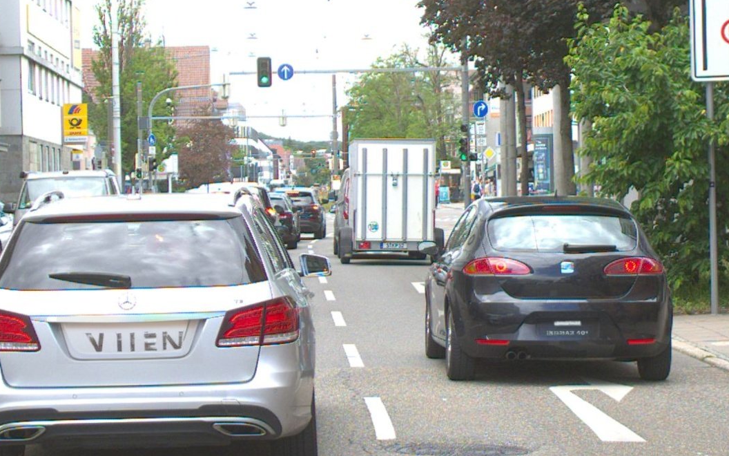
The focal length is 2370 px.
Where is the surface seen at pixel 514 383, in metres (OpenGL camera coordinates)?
(1.15, -1.18, -18.16)

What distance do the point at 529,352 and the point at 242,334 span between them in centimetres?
635

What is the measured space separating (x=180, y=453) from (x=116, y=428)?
0.36 m

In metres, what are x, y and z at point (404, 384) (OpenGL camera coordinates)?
(0.30, -1.19, -18.12)

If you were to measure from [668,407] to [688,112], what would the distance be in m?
10.4

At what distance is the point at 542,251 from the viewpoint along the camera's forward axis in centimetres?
1779

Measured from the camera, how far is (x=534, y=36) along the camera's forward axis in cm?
4144

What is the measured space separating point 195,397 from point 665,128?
50.4 ft

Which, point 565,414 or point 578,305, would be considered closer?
point 565,414

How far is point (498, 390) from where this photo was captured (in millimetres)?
17710

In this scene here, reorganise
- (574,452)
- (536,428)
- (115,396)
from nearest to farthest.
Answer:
(115,396)
(574,452)
(536,428)

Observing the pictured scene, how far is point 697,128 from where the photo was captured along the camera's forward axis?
84.5 feet

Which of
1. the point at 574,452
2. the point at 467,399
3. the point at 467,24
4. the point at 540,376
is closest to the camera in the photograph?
the point at 574,452

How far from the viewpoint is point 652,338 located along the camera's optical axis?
17.6 metres

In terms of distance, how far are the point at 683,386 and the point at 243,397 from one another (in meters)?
7.34

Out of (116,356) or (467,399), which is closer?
(116,356)

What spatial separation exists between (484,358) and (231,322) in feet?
22.0

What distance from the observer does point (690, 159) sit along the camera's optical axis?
26363 mm

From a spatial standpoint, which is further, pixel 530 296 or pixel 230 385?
pixel 530 296

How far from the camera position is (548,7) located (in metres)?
41.2

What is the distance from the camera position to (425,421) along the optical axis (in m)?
15.2

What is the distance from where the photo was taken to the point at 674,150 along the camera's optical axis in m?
26.9

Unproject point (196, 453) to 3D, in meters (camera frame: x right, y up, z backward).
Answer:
(-0.83, -1.10, -11.61)
